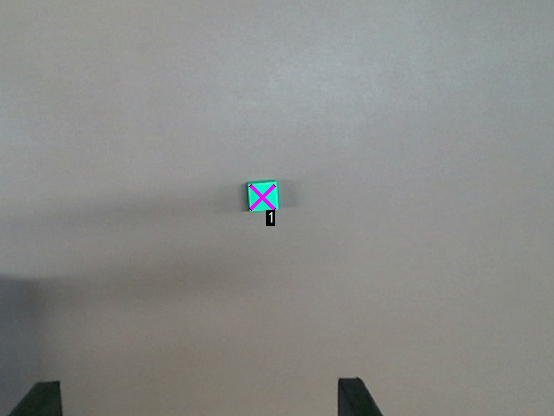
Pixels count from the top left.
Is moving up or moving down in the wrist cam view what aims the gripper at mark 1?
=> up
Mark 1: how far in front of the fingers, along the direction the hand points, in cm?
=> 43.4 cm
